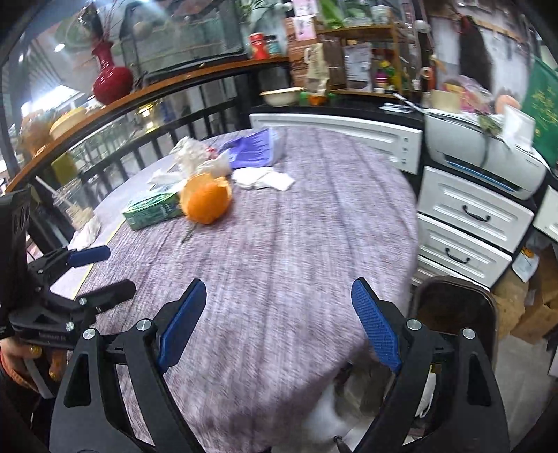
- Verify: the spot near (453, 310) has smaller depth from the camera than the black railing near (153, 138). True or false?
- true
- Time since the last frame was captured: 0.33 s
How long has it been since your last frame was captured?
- It has been 0.33 seconds since the last frame was captured.
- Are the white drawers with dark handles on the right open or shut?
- Shut
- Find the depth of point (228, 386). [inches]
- about 5.2 inches
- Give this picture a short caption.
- Cluttered table with a grey patterned cloth
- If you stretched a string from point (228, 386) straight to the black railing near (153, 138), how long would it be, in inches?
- about 59.4 inches
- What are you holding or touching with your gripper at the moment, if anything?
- My gripper isn't holding anything; the space between its two blue-padded fingers is empty.
